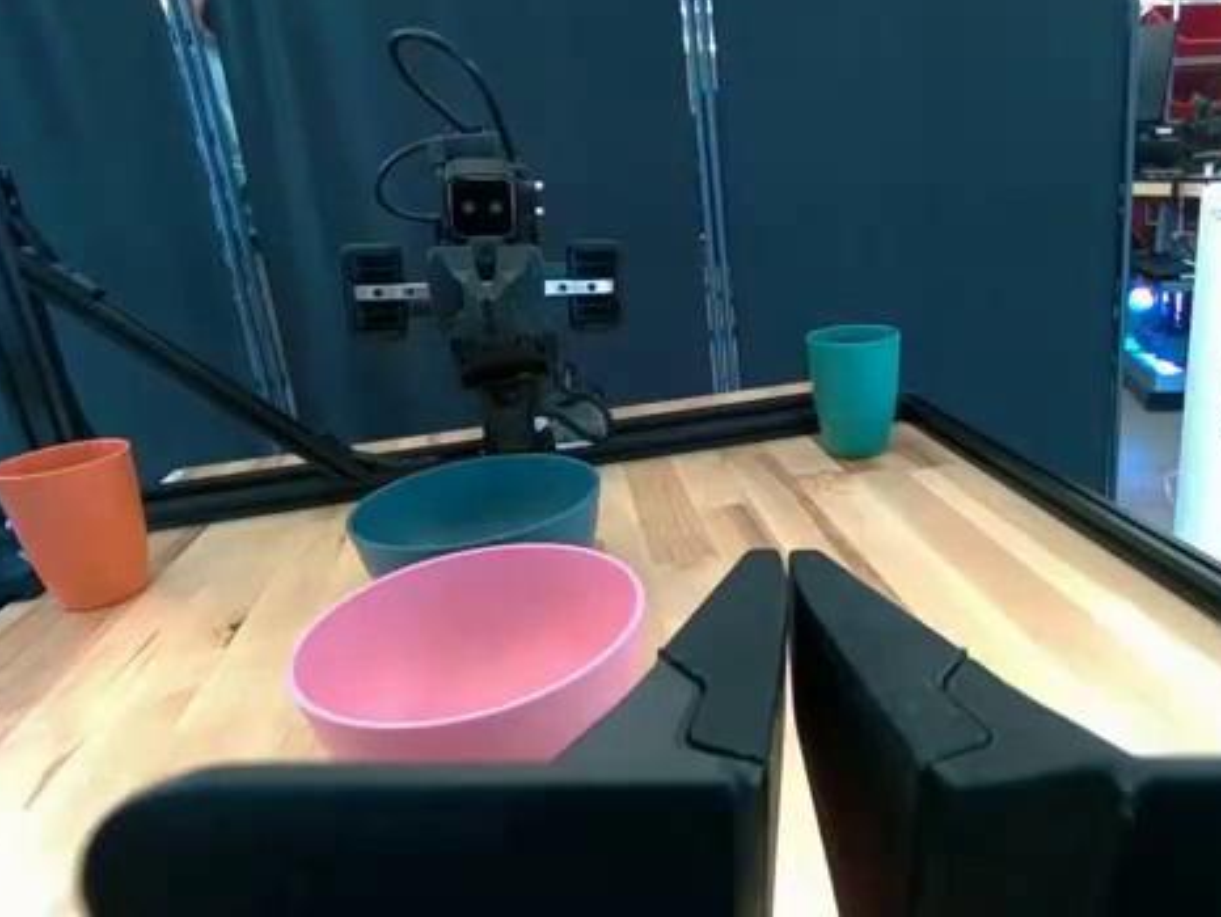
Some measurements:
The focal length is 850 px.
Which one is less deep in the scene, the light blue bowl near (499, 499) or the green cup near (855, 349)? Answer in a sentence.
The light blue bowl is nearer.
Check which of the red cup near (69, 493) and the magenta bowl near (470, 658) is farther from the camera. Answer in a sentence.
The red cup is more distant.
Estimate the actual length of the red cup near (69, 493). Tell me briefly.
Approximately 4.5 inches.
